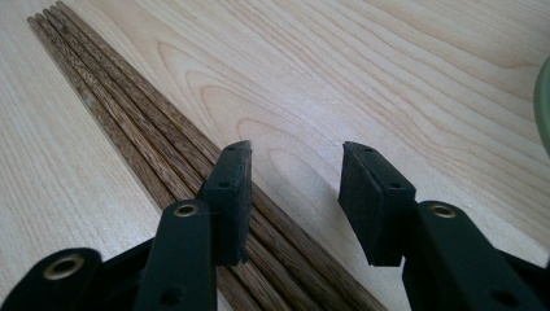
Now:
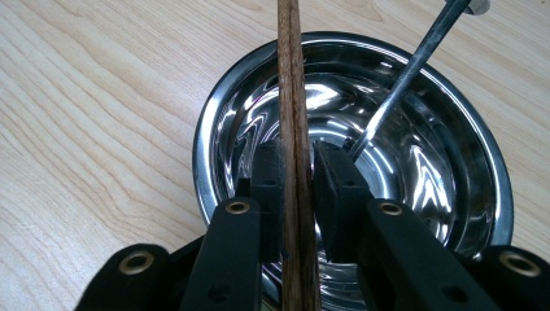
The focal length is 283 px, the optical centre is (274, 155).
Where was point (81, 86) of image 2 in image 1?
[352, 19]
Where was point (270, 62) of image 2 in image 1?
out of view
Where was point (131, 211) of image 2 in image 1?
[443, 141]
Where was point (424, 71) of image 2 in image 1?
out of view
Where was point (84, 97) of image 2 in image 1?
[359, 29]
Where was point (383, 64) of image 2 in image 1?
out of view
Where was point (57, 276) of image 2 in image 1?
hidden
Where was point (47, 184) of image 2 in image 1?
[343, 104]
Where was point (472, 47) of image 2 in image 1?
out of view
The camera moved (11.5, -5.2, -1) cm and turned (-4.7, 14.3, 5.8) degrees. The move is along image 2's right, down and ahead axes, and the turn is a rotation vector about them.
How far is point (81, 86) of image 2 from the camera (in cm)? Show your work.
Same point in image 1: (352, 19)
Lens distortion: small
Without the rotation = (352, 19) rotated by (4.7, -14.3, -5.8) degrees = (266, -10)
Parallax in x = 266 - 81 = 185 px
Pixels from centre = 266 - 274 = -8 px
Depth = (focal length * move right - pixels from centre * move ahead) / parallax = (283 * 11.5 - (-8) * (-1)) / 185 = (3254.5 - 8) / 185 = 3246.5 / 185 = 17.5 cm
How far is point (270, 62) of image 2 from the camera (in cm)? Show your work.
Same point in image 1: out of view, so can't triangulate
Estimated depth ~ 12.7 cm
